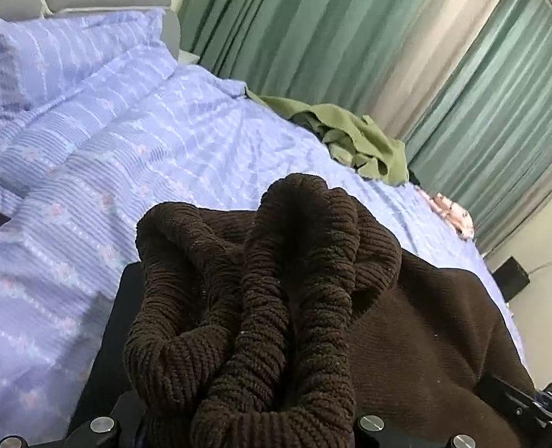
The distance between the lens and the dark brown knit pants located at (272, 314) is 7.9cm.
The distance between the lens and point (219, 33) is 180.6cm.
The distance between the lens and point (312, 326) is 7.7cm.
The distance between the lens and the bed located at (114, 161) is 39.0cm.
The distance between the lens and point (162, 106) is 54.4cm.
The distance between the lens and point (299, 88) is 207.8cm.
